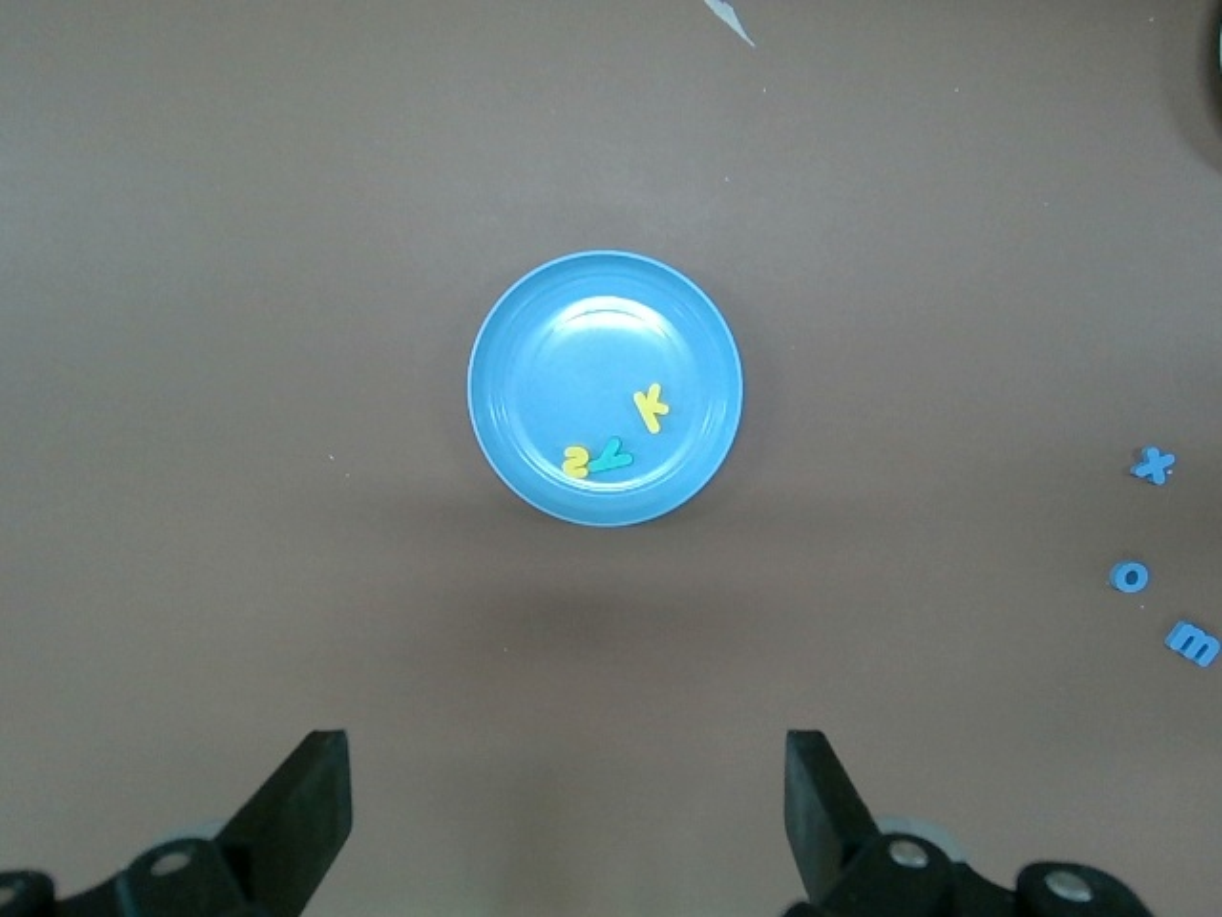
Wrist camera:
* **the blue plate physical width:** 7.7 inches
